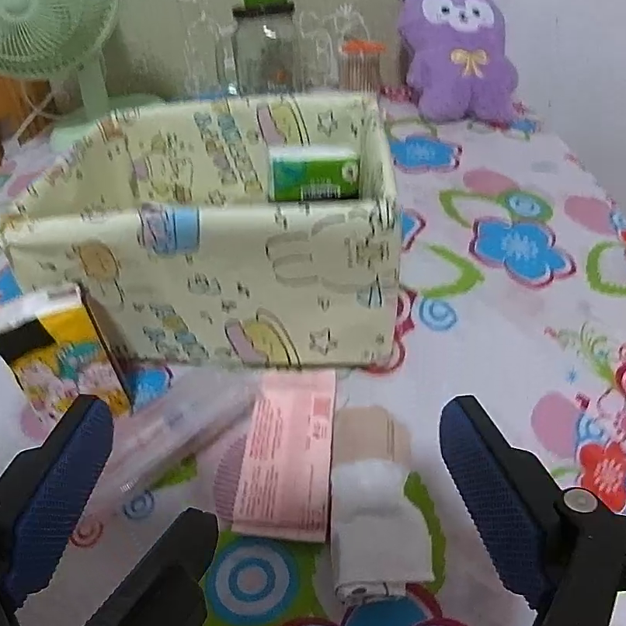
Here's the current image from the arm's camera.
For a two-finger grasp, how wide is the pink packet located at (285, 472)? Reply in plain English. Answer: Around 0.04 m across.
Compare the depth of the purple plush bunny located at (462, 72) and the yellow cartoon-print fabric bin located at (328, 262); which is closer to the camera? Reply in plain English. Answer: The yellow cartoon-print fabric bin is nearer the lens.
